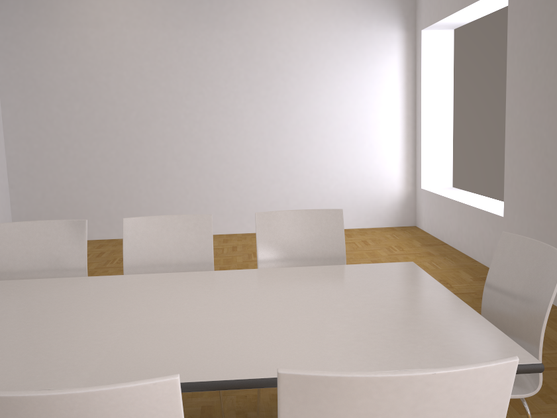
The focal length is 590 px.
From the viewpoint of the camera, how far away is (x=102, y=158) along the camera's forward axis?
24.1 ft

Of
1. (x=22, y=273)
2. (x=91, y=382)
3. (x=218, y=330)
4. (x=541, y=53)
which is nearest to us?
(x=91, y=382)

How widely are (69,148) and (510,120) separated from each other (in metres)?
5.13

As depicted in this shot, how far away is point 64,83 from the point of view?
23.6 ft

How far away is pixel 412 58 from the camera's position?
24.4ft

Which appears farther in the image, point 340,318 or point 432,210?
point 432,210

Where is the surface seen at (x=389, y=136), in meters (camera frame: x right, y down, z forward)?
(1.42, -0.93, 7.55)

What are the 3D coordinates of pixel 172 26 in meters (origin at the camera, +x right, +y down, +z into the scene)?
(-1.30, -2.24, 7.17)

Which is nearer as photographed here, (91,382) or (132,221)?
(91,382)

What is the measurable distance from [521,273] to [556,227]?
2329mm

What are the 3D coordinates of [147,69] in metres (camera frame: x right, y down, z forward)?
(-1.62, -1.72, 7.23)

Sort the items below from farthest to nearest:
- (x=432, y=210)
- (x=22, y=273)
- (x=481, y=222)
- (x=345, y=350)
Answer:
(x=432, y=210)
(x=481, y=222)
(x=22, y=273)
(x=345, y=350)

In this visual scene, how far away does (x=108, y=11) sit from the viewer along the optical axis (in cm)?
710

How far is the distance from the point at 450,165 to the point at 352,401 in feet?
21.9

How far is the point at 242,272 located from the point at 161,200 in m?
4.97

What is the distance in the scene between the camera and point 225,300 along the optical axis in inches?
89.7

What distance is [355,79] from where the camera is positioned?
7416mm

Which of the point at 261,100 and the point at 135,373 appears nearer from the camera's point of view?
the point at 135,373

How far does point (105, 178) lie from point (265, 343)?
6.01 metres

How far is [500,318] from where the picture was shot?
2328 mm

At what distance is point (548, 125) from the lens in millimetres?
4340

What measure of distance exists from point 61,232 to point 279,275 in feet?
4.11

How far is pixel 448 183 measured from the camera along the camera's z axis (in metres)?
7.46
